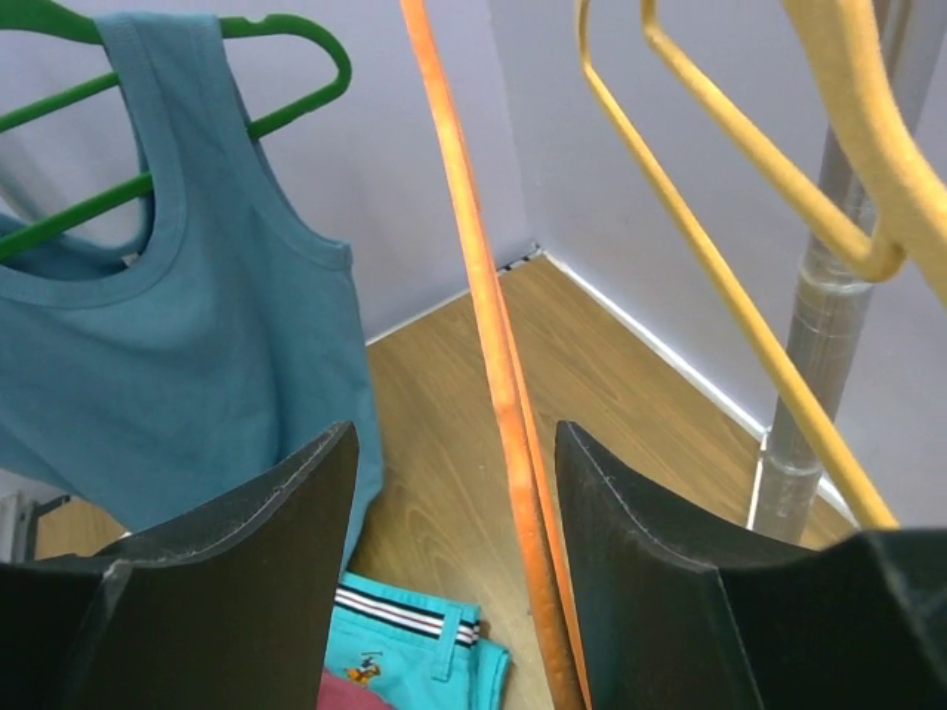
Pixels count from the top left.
Nudging the turquoise garment located at (166, 376) so it sits nearer the image's vertical centre line means moving it which way, left or right?
[1] right [2] left
-> [1]
Which side of the frame should the arm head for if it wants to touch the turquoise garment located at (166, 376): right or left?
[1] left [2] right
-> [1]
